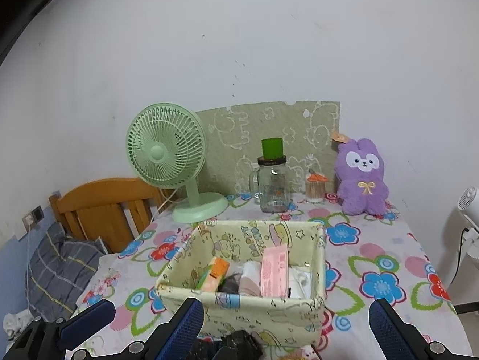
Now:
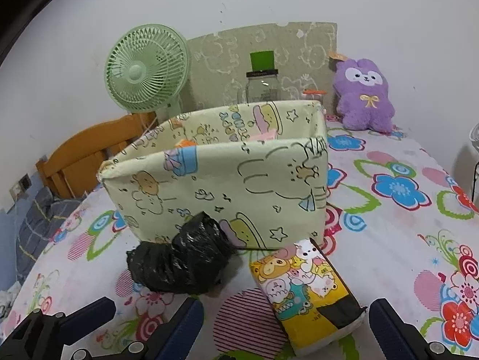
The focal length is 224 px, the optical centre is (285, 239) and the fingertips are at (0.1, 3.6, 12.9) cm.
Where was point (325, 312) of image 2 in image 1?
out of view
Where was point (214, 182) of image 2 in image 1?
[250, 314]
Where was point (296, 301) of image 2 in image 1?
out of view
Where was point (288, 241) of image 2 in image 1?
[297, 345]
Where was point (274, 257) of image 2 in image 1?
[288, 358]
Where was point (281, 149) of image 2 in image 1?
[295, 306]
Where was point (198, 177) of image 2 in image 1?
[240, 310]
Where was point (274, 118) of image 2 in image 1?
[286, 235]
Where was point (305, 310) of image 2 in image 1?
out of view
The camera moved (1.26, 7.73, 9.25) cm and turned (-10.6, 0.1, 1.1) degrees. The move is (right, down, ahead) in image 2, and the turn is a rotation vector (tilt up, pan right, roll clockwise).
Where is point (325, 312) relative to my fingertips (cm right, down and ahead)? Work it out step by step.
Same point in image 1: out of view, so can't triangulate
Depth by eye ≈ 12.5 cm
Right of the camera ≈ 2.3 cm
Down from the camera ≈ 4.3 cm
Offset = (right, down, depth) − fingertips = (2.3, 4.3, 12.5) − (0.1, 3.6, 12.9) = (2.2, 0.7, -0.4) cm
Is that point where the fingertips would close? maybe
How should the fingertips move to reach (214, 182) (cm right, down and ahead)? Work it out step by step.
Same point in image 1: (250, 314)
Lens distortion: too large to triangulate
Depth by eye ≈ 14.6 cm
Right of the camera ≈ -4.9 cm
Down from the camera ≈ -3.9 cm
Offset = (right, down, depth) − fingertips = (-4.9, -3.9, 14.6) − (0.1, 3.6, 12.9) = (-5.0, -7.5, 1.7) cm
Is that point where the fingertips would close? no
